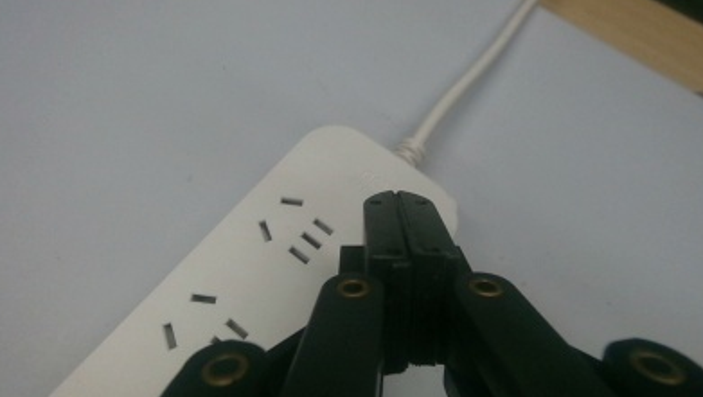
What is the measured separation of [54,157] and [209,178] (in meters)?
0.069

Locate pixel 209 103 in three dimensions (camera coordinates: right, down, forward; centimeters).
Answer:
(-6.9, -4.7, 19.1)

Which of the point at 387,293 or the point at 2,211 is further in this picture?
the point at 2,211

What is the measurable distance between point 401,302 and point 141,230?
13.1 centimetres

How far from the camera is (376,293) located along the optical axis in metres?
0.067

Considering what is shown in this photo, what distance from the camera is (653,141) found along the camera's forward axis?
21.1cm

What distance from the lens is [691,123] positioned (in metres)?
0.219

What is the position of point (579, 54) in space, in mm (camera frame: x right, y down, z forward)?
(137, -86, 232)

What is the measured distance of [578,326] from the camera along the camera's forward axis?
163 millimetres

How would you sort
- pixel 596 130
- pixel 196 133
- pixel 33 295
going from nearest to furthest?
pixel 33 295 → pixel 196 133 → pixel 596 130

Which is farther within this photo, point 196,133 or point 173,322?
point 196,133

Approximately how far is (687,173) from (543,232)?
9.6 cm

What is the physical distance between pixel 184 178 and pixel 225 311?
0.243 feet

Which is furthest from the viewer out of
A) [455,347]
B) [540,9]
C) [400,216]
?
[540,9]

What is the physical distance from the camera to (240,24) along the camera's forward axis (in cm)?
21.4

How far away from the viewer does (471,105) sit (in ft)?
0.675

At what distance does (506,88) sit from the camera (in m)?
0.213

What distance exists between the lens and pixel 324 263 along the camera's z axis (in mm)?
134

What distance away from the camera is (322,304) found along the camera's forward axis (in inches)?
2.57

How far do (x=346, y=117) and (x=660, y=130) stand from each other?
0.575 ft

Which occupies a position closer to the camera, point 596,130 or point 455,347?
point 455,347

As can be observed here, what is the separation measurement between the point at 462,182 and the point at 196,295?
12.6 cm

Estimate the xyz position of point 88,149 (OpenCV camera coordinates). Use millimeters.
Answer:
(-118, -22, 175)
